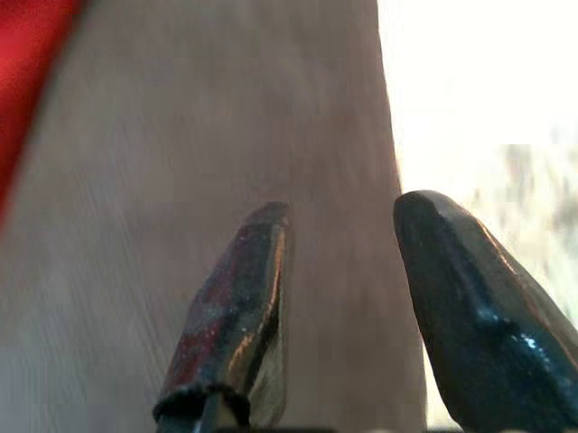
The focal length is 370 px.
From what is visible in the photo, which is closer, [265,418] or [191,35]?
[265,418]

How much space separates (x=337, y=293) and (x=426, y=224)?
10.3 cm

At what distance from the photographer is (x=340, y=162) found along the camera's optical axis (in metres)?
0.210

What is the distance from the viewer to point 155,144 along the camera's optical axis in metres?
0.195

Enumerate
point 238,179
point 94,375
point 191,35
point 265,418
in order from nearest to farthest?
point 265,418
point 94,375
point 238,179
point 191,35

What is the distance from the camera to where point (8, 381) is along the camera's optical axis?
0.150 m

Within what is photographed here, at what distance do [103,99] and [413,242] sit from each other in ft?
0.691

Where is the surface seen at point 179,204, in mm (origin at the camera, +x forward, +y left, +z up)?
(179, 54, 3)

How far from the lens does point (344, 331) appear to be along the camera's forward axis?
16.5 centimetres

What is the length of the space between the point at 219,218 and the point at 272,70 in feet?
0.348

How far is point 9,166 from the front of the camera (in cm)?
22.3

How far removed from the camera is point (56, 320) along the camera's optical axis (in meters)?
0.160

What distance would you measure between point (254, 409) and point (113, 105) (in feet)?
0.681

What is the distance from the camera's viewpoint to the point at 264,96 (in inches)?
8.49

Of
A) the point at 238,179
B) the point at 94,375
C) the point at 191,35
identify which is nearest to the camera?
the point at 94,375

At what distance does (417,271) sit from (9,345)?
0.580ft

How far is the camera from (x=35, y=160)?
21.5 cm

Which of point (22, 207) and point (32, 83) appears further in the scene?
point (32, 83)

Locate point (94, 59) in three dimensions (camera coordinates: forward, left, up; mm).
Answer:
(240, 130, 100)

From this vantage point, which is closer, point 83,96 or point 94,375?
point 94,375

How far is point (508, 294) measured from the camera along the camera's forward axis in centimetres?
5.8

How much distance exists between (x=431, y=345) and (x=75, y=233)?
17.0cm

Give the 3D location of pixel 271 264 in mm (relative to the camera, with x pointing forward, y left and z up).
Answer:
(66, 3, -10)
